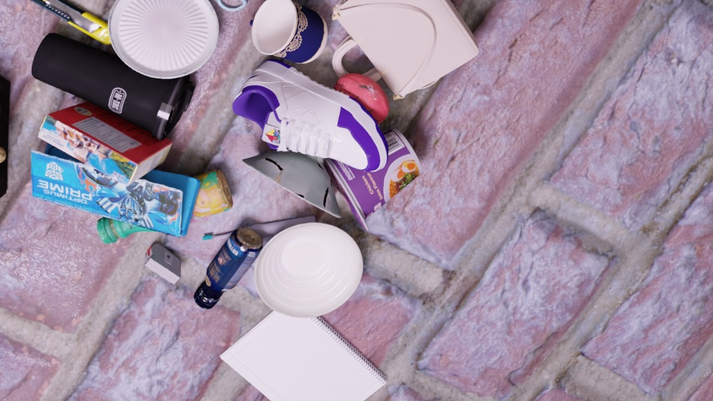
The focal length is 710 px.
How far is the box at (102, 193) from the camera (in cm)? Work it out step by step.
Edge pixels: (31, 168), (193, 209)
Real span across the view ~ 24.7 cm
Span in the image = sqrt((193 - 31)**2 + (209 - 168)**2) = 167 px
Depth = focal length * real span / span in the image = 710 * 24.7 / 167 = 105.0 cm
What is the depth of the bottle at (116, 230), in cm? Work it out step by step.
Edge pixels: (96, 230), (230, 188)
Real span across the view ~ 21.9 cm
Span in the image = sqrt((230 - 96)**2 + (230 - 188)**2) = 140 px
Depth = focal length * real span / span in the image = 710 * 21.9 / 140 = 111.1 cm
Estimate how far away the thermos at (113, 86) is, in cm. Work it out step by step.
Edge pixels: (41, 41), (184, 111)
Real span across the view ~ 23.3 cm
Span in the image = sqrt((184 - 41)**2 + (111 - 41)**2) = 159 px
Depth = focal length * real span / span in the image = 710 * 23.3 / 159 = 104.0 cm
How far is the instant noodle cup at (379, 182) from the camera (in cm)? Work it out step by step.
Edge pixels: (344, 196), (417, 155)
Real span across the view ~ 13.0 cm
Span in the image = sqrt((417 - 344)**2 + (196 - 155)**2) = 84 px
Depth = focal length * real span / span in the image = 710 * 13.0 / 84 = 109.9 cm
